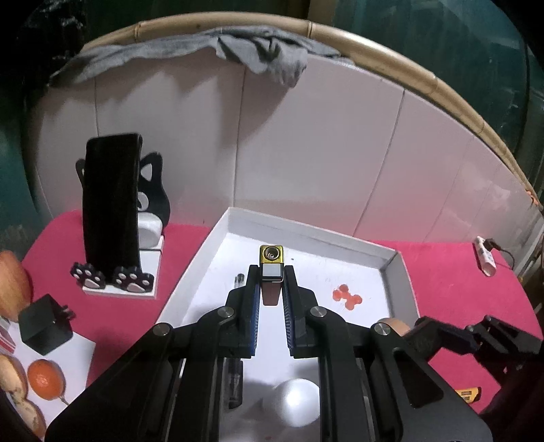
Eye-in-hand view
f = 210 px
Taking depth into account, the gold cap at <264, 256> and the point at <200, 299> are 13.8 cm apart.
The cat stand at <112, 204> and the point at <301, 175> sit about 22.3 cm from each other.
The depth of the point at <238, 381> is 14.0 cm.
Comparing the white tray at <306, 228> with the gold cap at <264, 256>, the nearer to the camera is the gold cap.
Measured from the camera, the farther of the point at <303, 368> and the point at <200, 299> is the point at <200, 299>.
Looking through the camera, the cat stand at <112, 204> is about 17.1 cm away.
